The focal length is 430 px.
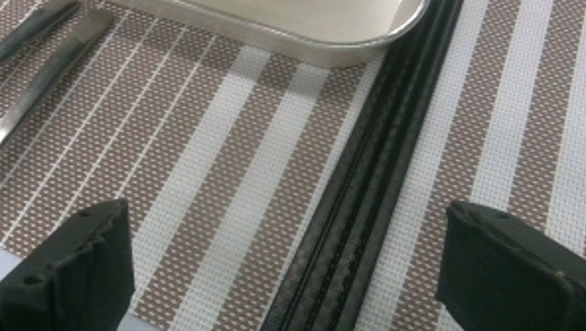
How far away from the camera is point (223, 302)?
0.393 ft

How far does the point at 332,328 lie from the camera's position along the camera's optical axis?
11.5 centimetres

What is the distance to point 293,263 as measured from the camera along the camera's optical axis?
0.123 m

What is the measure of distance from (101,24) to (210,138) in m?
0.068

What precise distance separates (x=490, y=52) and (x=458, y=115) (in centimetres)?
3.2

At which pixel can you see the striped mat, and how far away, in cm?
[539, 105], 15.9 cm

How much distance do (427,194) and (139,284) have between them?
9.3cm

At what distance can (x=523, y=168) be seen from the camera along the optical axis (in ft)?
0.481

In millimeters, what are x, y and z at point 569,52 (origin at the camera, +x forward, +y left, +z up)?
(171, -100, 41)

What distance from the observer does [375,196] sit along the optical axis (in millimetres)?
134

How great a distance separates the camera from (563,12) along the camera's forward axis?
0.180 m

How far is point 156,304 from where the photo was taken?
4.64 inches

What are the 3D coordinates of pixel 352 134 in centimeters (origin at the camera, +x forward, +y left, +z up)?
(14.5, -1.9, 1.0)

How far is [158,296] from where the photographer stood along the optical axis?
0.119 meters

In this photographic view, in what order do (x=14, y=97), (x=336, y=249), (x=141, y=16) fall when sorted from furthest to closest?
1. (x=141, y=16)
2. (x=14, y=97)
3. (x=336, y=249)

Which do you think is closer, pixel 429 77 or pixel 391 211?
pixel 391 211

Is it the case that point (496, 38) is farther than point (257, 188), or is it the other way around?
point (496, 38)

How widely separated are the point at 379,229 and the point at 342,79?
0.058 meters

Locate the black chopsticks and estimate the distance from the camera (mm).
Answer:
(352, 243), 127 mm
